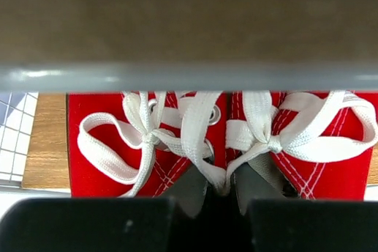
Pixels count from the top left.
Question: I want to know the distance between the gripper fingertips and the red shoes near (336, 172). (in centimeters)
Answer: 5.8 cm

